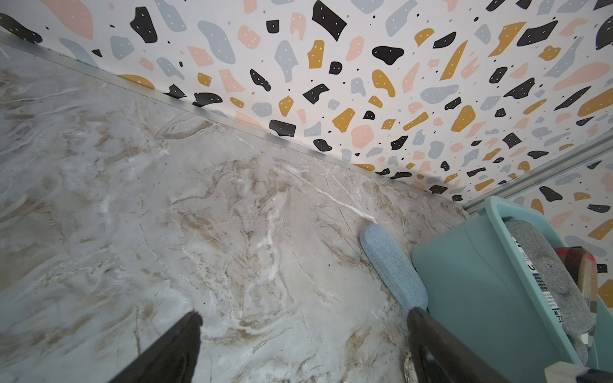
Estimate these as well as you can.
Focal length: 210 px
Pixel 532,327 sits 25 centimetres from the camera.
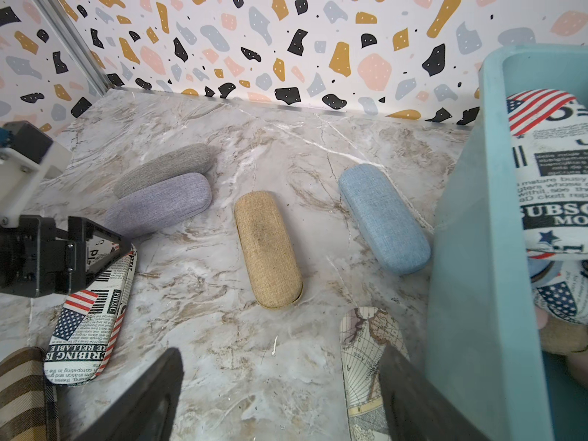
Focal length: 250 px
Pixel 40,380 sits 24 centimetres from the camera.
